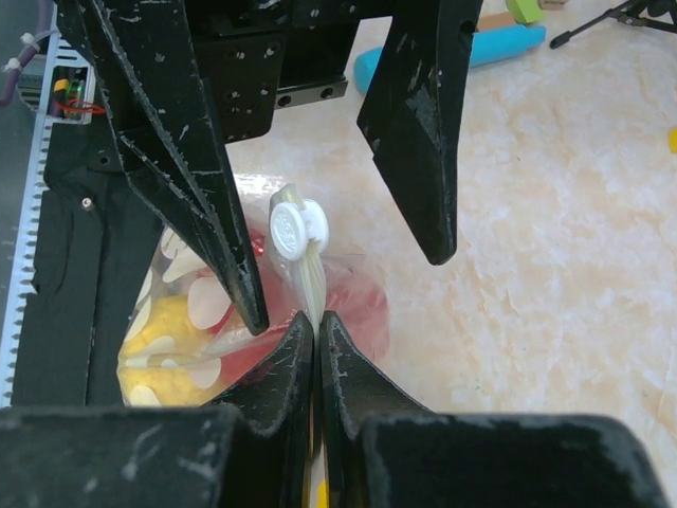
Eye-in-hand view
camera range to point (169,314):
9.0 in
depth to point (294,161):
17.4 in
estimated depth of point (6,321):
14.0 in
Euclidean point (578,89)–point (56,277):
22.6 in
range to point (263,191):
16.9 in
